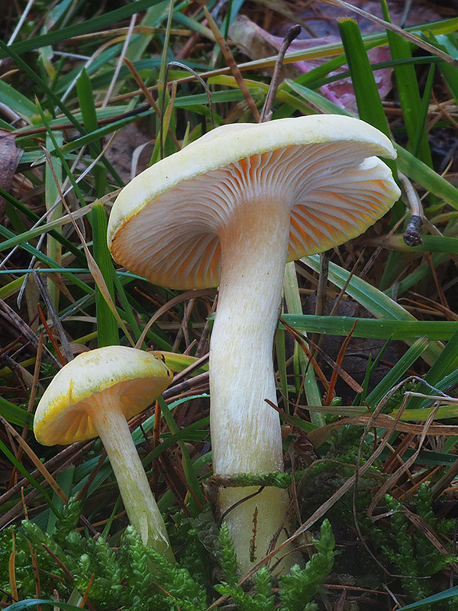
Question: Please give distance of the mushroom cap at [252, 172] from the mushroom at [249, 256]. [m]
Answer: Around 0.015m.

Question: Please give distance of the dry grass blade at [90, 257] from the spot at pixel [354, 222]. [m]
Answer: Around 0.051m.

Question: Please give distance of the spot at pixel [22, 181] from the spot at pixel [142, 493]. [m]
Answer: Around 0.096m.

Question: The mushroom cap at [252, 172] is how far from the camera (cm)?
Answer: The mushroom cap at [252, 172] sits about 14.1cm away.

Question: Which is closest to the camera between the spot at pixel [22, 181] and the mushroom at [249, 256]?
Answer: The mushroom at [249, 256] is in front.

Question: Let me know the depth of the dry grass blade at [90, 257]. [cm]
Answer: Maybe 15.6cm.

